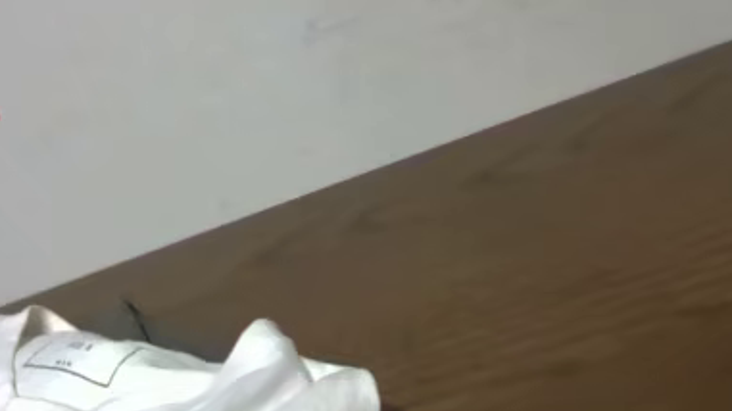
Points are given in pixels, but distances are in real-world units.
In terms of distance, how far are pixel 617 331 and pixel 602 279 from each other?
4.9 cm

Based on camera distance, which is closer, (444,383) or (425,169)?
(444,383)

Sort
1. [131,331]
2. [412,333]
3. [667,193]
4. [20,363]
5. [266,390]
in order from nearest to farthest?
[266,390] → [20,363] → [412,333] → [667,193] → [131,331]

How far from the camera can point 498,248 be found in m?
0.440

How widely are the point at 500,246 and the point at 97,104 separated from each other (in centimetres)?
36.8

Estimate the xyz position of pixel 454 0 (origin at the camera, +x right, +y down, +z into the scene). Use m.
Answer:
(0.082, -0.187, 0.575)

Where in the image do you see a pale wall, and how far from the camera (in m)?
[287,25], 0.562 m

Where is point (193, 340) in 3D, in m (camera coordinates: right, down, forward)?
(-0.125, 0.099, 0.463)

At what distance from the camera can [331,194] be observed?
609mm

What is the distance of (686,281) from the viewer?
348mm

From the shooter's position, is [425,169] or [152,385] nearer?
[152,385]

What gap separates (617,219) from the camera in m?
0.424

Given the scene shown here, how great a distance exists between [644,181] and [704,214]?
6.3 centimetres

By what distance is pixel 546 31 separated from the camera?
601 mm

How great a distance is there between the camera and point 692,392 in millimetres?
282

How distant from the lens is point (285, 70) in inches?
22.72

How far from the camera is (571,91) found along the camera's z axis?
63.2 centimetres

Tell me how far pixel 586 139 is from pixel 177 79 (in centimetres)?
36.4
